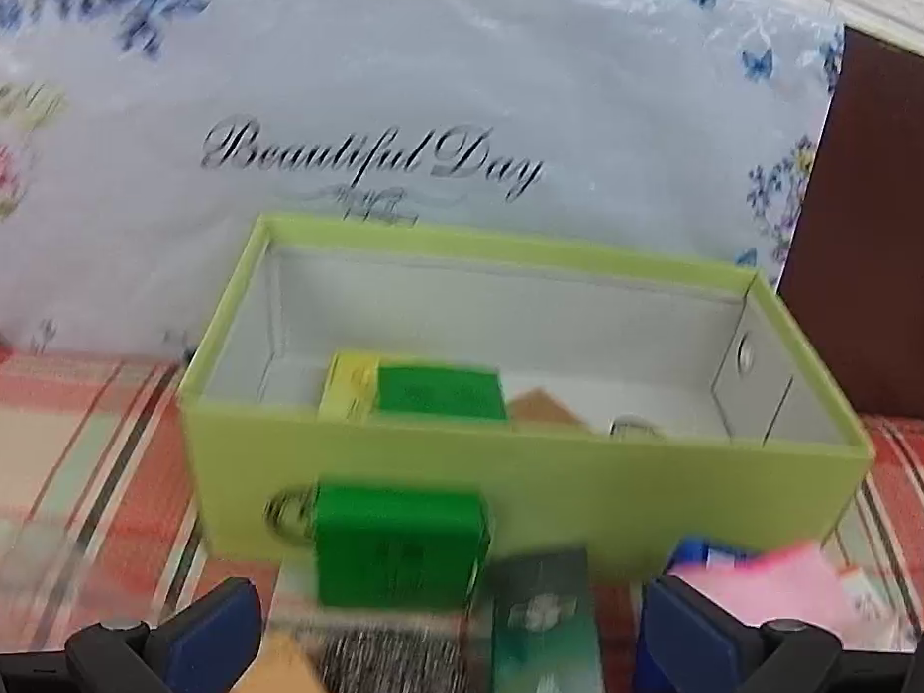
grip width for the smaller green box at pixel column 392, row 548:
0.063 metres
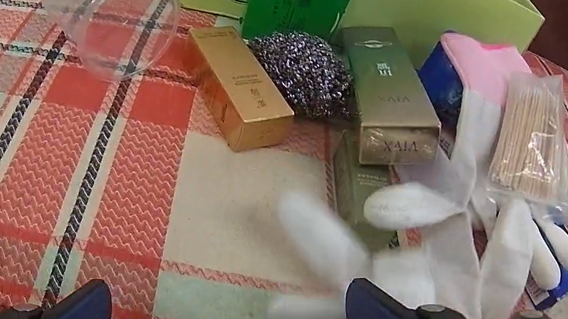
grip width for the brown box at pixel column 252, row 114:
0.036 metres
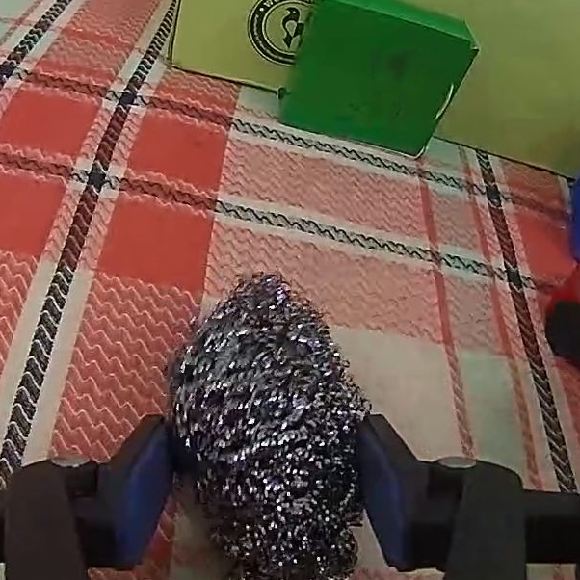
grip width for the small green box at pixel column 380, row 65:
0.064 metres
